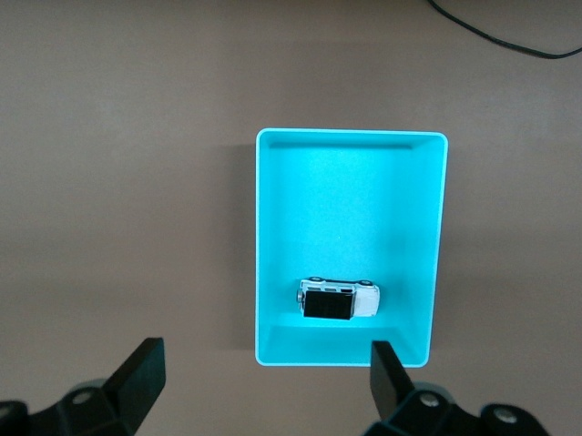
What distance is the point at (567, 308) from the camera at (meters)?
0.526 meters
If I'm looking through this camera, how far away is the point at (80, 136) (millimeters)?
494 millimeters
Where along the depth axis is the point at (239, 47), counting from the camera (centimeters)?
47.6 centimeters
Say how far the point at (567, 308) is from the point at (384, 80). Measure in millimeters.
440 millimeters
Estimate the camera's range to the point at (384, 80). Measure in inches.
18.9 inches
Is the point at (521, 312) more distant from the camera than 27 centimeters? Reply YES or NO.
YES
